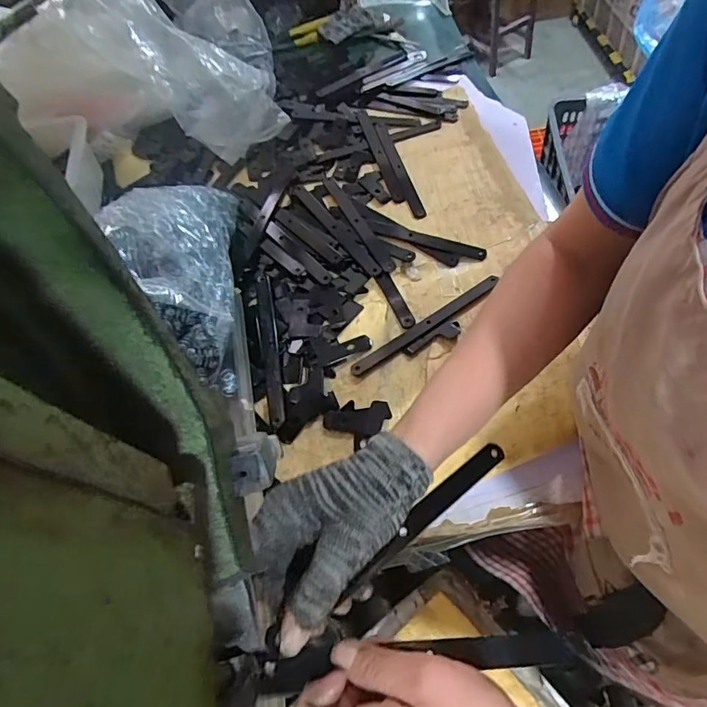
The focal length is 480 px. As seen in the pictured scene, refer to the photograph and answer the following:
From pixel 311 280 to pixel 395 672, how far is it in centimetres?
42.1

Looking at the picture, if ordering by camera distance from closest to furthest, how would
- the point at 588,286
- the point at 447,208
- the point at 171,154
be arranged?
the point at 588,286 < the point at 447,208 < the point at 171,154

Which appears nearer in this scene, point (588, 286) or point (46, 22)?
point (588, 286)

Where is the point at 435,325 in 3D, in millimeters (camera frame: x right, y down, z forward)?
(96, -33, 529)

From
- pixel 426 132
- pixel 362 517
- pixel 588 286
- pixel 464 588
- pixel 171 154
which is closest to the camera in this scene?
pixel 362 517

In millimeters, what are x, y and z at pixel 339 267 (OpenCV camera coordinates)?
(-13, -109, 598)

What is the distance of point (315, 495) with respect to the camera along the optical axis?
0.300 meters

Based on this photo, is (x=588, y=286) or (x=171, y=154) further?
(x=171, y=154)

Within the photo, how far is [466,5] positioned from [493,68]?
312mm

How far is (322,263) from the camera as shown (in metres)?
0.600

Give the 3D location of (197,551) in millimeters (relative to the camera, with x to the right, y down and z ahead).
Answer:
(-46, 61, 161)

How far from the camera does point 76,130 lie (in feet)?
2.274

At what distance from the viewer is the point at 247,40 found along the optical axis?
892 millimetres

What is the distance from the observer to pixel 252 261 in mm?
637

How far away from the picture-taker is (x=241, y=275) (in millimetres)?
635

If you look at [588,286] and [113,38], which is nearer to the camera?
[588,286]

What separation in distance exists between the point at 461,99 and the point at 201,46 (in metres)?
0.385

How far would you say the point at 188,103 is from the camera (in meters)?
0.687

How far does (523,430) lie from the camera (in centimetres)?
44.3

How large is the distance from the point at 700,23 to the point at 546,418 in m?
0.335

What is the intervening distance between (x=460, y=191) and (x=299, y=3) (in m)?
0.604

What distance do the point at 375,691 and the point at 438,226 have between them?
0.499 m

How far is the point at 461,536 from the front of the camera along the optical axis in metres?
0.447
